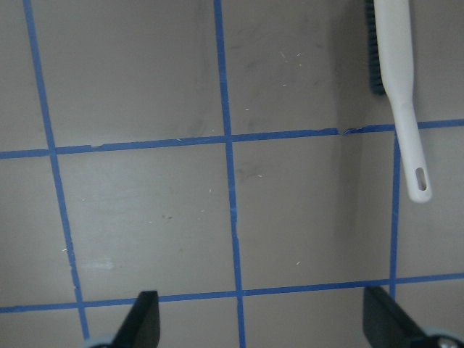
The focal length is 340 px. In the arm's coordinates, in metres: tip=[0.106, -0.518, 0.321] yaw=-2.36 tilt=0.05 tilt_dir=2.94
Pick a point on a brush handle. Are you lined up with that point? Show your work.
Brush handle: at (392, 12)
Where the gripper would land: (237, 183)
Gap right in the picture ≈ 0.180 m
Gap up in the picture ≈ 0.206 m
Picture right, in the arm's axes = (cos(yaw), sin(yaw)) = (cos(-2.36), sin(-2.36)) = (-0.710, -0.704)
Picture up, in the arm's axes = (-sin(yaw), cos(yaw)) = (0.704, -0.710)
Move = gap right * picture right + gap up * picture up = 0.180 * (-0.710, -0.704) + 0.206 * (0.704, -0.710) = (0.017, -0.273) m
Goal = tip + move = (0.106, -0.518) + (0.017, -0.273) = (0.123, -0.791) m
Length of the move = sqrt(0.017^2 + (-0.273)^2) = 0.274 m
Lined up (within 0.02 m)? 0.274 >= 0.02, so no
